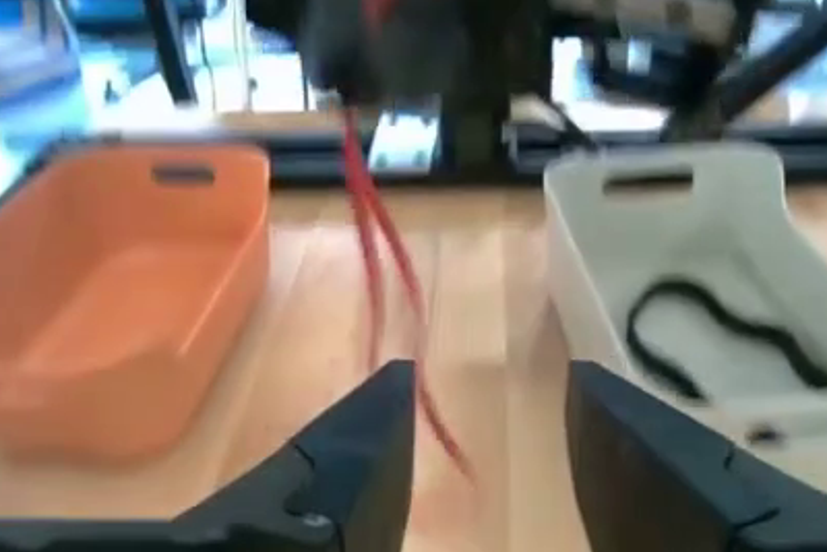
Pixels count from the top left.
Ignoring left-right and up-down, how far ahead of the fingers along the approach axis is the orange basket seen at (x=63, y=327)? 0.280 meters
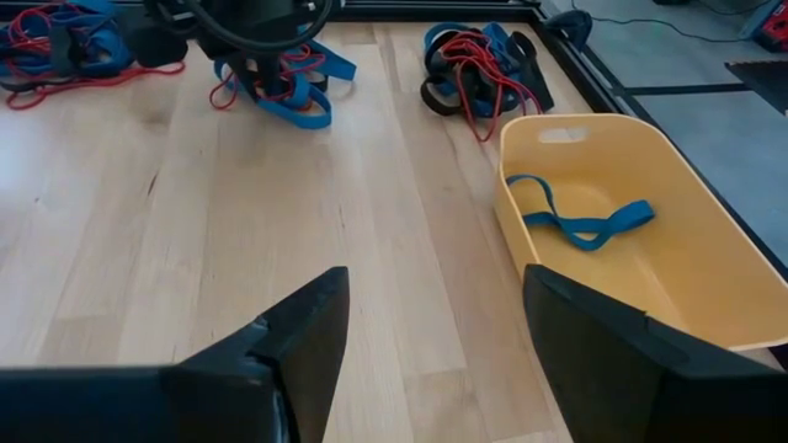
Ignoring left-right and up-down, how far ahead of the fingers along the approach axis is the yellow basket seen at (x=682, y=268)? 0.186 meters
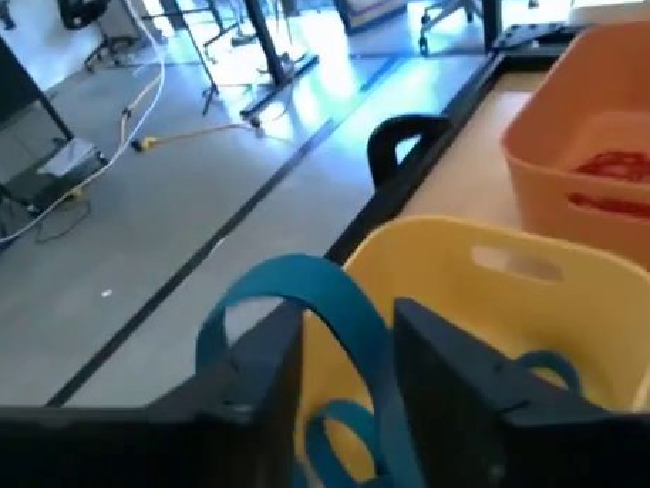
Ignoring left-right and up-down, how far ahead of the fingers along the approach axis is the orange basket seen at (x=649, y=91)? 0.292 meters
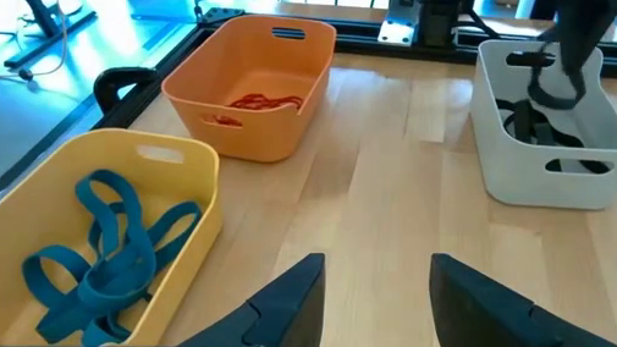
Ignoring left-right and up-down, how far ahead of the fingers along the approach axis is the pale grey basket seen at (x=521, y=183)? 0.259 meters
